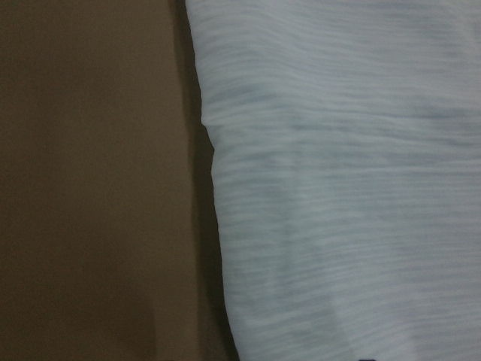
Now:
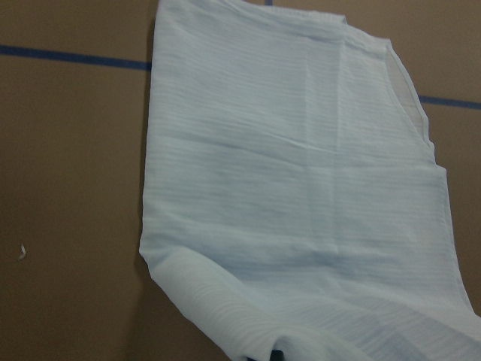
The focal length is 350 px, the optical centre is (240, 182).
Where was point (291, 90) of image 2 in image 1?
out of view
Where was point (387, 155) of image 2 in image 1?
out of view
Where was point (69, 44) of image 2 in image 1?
out of view
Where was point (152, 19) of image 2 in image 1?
out of view
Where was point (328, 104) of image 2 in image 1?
out of view
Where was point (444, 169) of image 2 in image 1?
out of view
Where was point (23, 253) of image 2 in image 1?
out of view
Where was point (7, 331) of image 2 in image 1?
out of view
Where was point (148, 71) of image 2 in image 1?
out of view
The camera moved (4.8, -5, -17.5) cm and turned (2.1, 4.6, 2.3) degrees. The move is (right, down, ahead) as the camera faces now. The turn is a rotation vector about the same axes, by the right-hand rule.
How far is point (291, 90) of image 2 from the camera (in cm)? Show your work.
Match in image 1: out of view, so can't triangulate
Depth by eye ≈ 41.7 cm
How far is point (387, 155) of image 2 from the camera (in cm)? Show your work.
Match in image 1: out of view, so can't triangulate
Depth by eye ≈ 43.4 cm
